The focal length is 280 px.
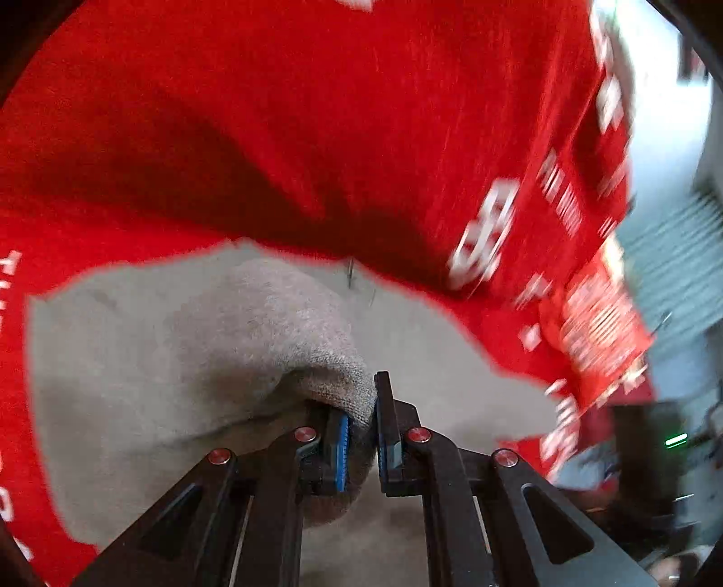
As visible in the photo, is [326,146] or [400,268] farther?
[400,268]

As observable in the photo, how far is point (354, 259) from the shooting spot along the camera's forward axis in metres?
0.288

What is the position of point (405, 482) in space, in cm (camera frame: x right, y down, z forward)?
(1.2, 4.8, 6.5)

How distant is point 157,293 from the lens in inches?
5.81

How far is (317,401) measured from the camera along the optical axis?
0.100 meters

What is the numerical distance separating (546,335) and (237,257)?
2.584 feet

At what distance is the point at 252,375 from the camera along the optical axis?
11.0 centimetres

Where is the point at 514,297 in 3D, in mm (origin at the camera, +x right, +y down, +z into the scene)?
(334, -22, 557)

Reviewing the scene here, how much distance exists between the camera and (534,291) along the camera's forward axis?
0.625m

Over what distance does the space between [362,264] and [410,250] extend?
2.14 inches

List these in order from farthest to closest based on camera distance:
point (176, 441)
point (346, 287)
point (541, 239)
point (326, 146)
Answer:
point (541, 239)
point (346, 287)
point (326, 146)
point (176, 441)

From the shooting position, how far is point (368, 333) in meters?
0.251

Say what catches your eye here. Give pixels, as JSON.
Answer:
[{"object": "red cloth", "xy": [271, 113]}, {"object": "garment", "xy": [253, 334]}]

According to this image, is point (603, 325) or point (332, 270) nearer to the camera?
point (332, 270)

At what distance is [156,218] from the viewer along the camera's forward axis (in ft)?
0.531

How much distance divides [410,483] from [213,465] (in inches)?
2.12

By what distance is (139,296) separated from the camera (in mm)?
138

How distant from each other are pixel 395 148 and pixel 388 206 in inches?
2.16
